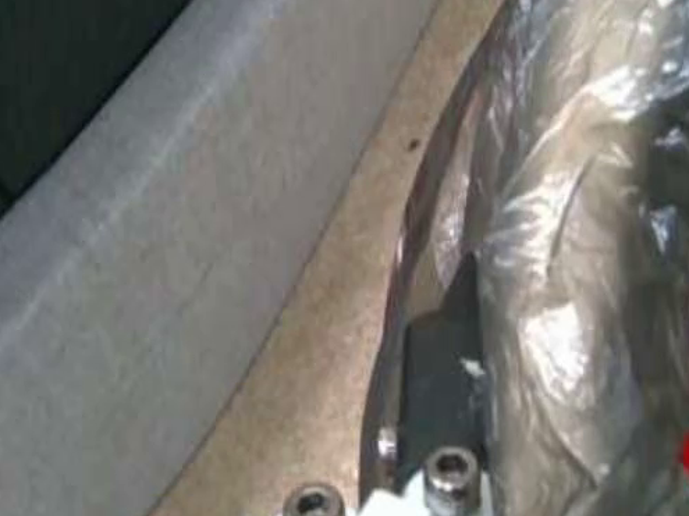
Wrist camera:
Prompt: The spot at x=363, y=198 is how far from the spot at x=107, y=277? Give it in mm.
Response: 232 mm

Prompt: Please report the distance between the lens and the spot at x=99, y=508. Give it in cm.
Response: 41.0 cm

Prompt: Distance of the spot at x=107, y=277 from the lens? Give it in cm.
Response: 36.3 cm

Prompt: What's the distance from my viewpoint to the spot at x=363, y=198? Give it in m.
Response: 0.545 m

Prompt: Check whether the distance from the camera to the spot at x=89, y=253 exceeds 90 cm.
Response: no

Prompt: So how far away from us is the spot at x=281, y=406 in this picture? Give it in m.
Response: 0.471 m

